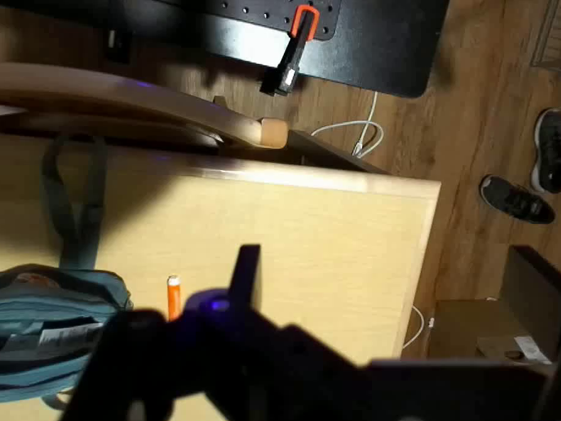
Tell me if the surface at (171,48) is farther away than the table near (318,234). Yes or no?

Yes.

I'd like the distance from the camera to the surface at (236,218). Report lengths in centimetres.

63.1 cm.

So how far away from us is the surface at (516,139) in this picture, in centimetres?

161.1 cm.

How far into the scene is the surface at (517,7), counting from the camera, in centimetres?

146.5 cm.

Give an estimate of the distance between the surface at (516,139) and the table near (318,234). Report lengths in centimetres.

127.6 cm.

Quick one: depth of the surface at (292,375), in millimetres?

84 mm.

